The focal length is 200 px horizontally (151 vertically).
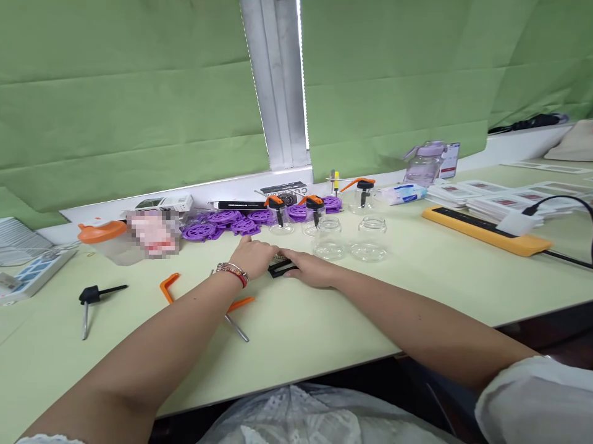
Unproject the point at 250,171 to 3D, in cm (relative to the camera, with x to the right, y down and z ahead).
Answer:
(-15.8, -22.5, 64.7)

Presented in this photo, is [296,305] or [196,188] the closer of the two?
[296,305]

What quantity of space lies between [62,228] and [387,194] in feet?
3.48

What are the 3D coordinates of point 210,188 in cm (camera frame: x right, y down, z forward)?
(-29.4, -14.9, 63.9)

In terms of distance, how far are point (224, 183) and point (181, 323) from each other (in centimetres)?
56.1

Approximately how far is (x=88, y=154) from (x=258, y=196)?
1.554 feet

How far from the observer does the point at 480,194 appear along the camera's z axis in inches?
23.22

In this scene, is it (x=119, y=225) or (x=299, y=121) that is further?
(x=299, y=121)

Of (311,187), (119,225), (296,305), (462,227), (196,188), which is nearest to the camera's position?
(296,305)

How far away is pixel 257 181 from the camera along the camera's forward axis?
0.68 meters

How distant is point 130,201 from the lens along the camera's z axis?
540 millimetres

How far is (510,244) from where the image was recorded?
0.44 m

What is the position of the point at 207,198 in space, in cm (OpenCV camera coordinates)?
(-30.6, -10.7, 64.2)

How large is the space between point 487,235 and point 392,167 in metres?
0.47

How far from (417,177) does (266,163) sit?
520mm

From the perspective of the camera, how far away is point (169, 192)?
23.34 inches

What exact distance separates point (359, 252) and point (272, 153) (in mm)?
522

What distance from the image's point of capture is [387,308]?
26.8cm

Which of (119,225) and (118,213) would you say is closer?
(119,225)

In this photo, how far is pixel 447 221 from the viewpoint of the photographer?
20.28 inches

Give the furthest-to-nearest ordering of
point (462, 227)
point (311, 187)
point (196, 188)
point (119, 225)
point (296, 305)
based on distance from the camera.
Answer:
point (311, 187) > point (196, 188) > point (462, 227) > point (119, 225) > point (296, 305)

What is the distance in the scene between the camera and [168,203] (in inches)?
20.75

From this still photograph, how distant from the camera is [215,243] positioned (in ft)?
1.76
